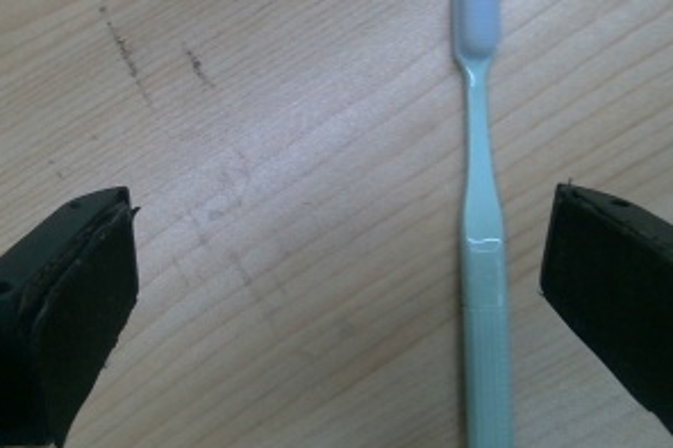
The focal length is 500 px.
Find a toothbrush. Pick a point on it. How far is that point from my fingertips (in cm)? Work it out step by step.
Where the fingertips would meet: pixel (328, 214), depth: about 11.4 cm
Toothbrush: pixel (483, 239), depth: about 14.9 cm
Forward = object depth - fingertip depth = 14.9 - 11.4 = 3.5 cm
Right of the fingertips: about 5.0 cm
Down from the fingertips: about 1.0 cm
Distance = sqrt(forward^2 + right^2 + down^2) = sqrt(3.5^2 + 5.0^2 + 1.0^2) = 6.2 cm
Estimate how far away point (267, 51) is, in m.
0.168
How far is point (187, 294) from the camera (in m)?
0.169
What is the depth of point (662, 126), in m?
0.148
